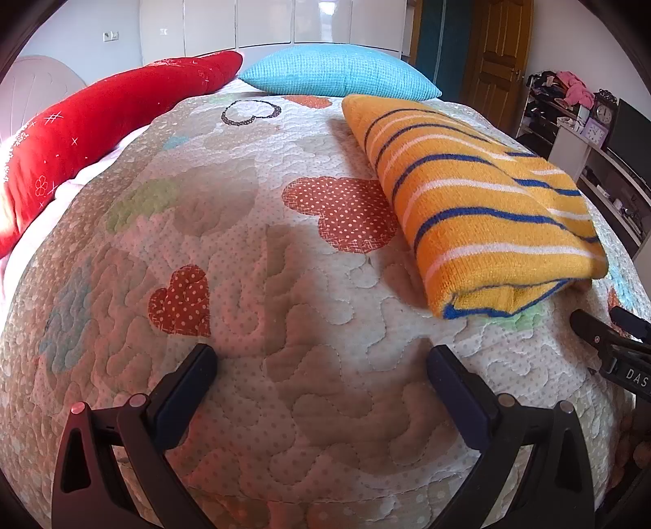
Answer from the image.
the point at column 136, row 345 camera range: 10 centimeters.
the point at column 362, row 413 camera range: 9 centimeters.
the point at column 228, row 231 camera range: 16 centimeters.
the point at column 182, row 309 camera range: 12 centimeters.
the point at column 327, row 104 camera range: 37 centimeters.
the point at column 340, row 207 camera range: 17 centimeters.
